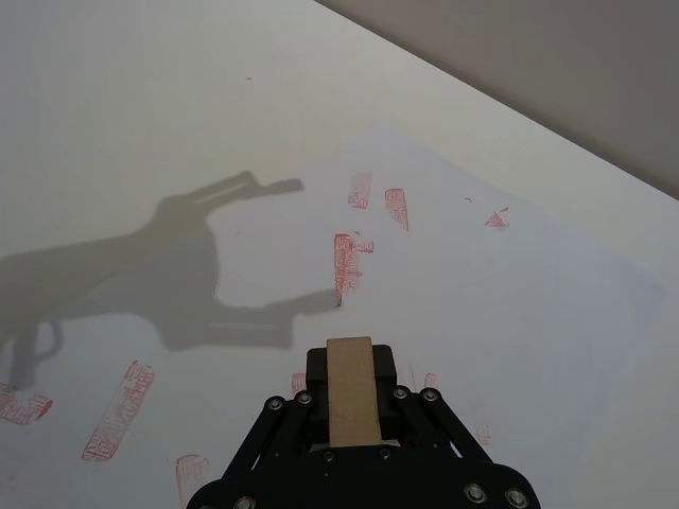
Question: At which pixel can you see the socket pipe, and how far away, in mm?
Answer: I can't find the socket pipe in this picture.

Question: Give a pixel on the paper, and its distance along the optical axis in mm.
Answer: (508, 287), 204 mm

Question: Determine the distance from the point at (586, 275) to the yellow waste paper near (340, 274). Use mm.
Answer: I don't see the yellow waste paper anywhere in the frame.

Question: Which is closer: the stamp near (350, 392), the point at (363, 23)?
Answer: the stamp near (350, 392)

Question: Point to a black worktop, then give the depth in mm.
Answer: I can't tell, because I don't see any black worktop.

